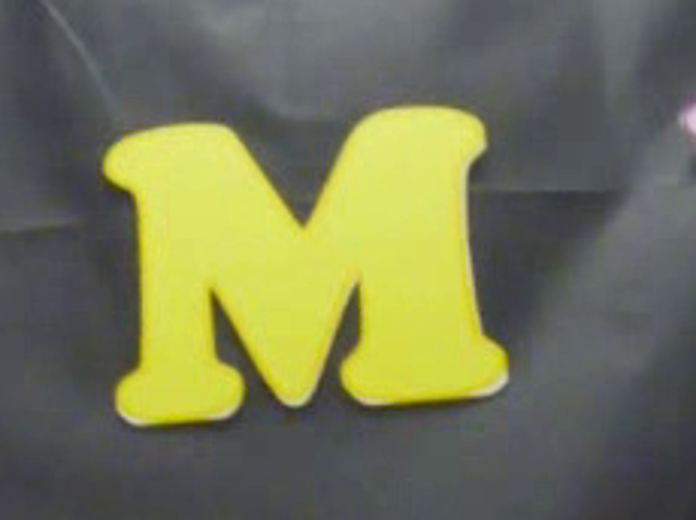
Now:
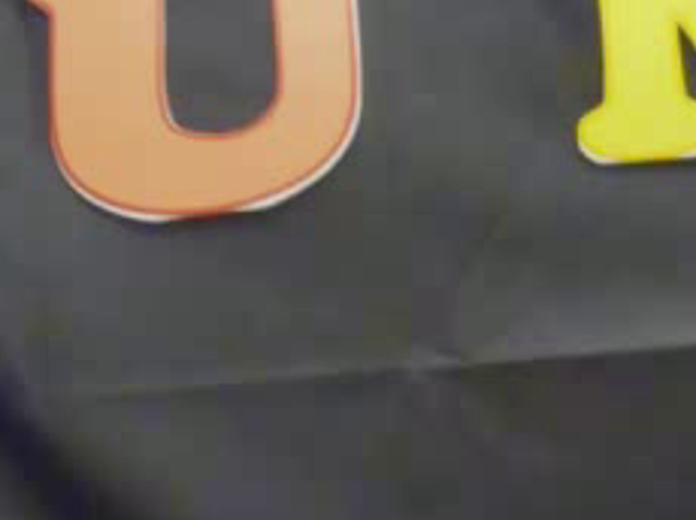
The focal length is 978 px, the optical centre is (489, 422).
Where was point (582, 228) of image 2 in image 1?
[120, 483]
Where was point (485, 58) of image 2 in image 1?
[45, 321]
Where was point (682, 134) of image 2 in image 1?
[210, 397]
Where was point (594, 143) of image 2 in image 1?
[130, 406]
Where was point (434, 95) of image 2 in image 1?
out of view
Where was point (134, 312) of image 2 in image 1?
out of view
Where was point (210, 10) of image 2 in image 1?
out of view
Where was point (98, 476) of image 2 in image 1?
out of view
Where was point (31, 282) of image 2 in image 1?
out of view
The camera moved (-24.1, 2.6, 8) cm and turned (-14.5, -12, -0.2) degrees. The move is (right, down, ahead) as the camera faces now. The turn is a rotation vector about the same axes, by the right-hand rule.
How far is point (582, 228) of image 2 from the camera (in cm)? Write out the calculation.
Same point in image 1: (120, 483)
Lens distortion: too large to triangulate
Depth by eye ≈ 79.1 cm
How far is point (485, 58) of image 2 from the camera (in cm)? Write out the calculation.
Same point in image 1: (45, 321)
Lens distortion: too large to triangulate
Depth by eye ≈ 76.6 cm
